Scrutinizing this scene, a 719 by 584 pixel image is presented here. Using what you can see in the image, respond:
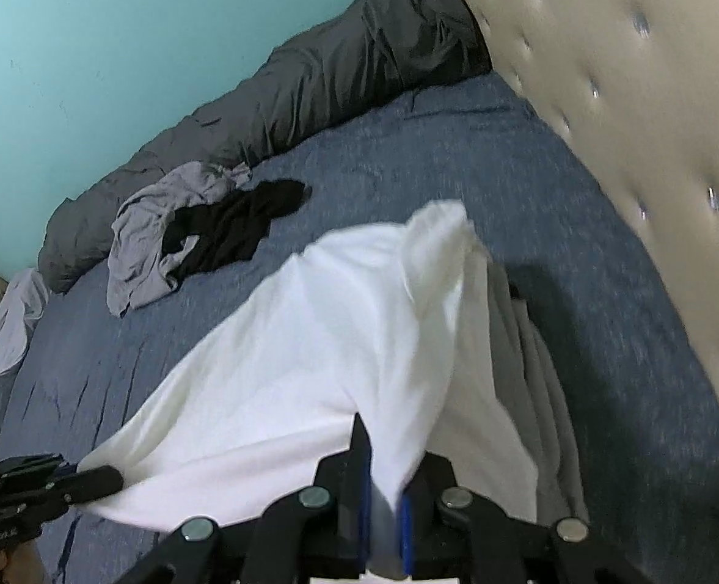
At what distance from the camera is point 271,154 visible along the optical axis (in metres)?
0.907

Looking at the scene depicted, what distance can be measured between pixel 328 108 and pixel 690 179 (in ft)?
2.536

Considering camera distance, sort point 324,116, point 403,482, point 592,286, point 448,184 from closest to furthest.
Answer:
point 403,482 → point 592,286 → point 448,184 → point 324,116

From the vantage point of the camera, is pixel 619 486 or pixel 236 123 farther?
pixel 236 123

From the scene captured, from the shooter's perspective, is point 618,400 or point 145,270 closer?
point 618,400

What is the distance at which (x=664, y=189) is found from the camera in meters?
0.244

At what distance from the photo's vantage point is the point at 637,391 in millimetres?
242

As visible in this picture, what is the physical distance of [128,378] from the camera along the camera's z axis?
67.3cm

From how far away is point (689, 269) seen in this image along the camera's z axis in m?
0.235

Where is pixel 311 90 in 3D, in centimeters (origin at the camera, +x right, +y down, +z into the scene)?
(-11.6, -47.3, 78.9)

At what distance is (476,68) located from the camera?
0.675 meters

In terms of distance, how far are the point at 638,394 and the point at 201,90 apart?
4.329 ft

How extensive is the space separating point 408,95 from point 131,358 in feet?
2.785

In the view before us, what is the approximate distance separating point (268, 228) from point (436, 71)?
481mm

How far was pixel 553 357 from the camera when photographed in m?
0.305

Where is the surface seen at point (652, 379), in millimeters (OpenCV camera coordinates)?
(245, 67, 240)

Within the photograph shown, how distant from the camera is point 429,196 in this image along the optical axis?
54.9 centimetres

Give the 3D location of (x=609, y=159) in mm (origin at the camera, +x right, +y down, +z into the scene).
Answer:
(278, -159, 341)

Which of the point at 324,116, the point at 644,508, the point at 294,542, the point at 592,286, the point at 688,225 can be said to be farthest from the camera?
the point at 324,116

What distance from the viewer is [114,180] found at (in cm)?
109.7

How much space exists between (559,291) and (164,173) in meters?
1.081

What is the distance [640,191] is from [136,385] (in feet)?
2.814

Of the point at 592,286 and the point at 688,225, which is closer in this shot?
the point at 688,225
